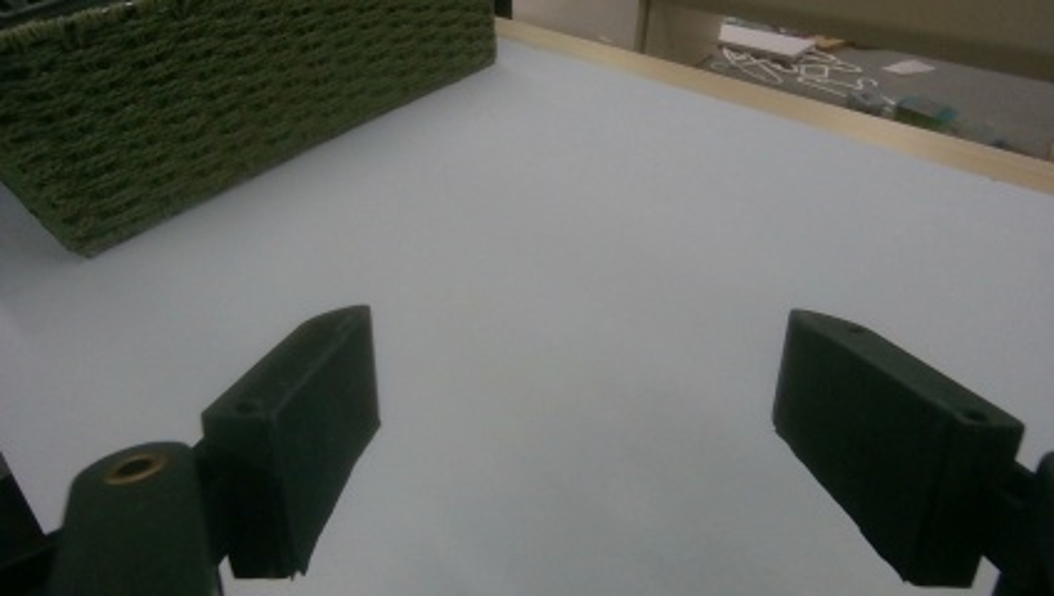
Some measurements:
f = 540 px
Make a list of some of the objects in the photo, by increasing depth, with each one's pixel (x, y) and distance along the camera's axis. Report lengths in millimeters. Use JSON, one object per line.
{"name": "green woven basket", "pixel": [123, 117], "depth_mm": 305}
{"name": "white paper", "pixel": [906, 65], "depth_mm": 2060}
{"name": "white paper", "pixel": [764, 43], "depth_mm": 2203}

